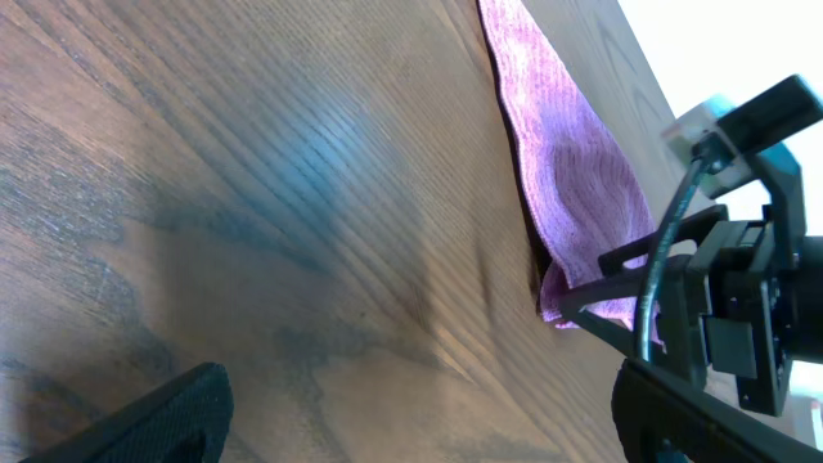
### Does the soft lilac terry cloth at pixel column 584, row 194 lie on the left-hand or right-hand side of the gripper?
Right.

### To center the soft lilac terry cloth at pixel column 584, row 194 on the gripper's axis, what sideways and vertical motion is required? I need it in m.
0.136 m to the right; 0.048 m down.

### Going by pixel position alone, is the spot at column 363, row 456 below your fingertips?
Yes.

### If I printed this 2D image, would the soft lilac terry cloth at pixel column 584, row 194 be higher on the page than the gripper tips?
Yes.

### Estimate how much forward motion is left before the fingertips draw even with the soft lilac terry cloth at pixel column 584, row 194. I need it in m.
Roughly 0.244 m.

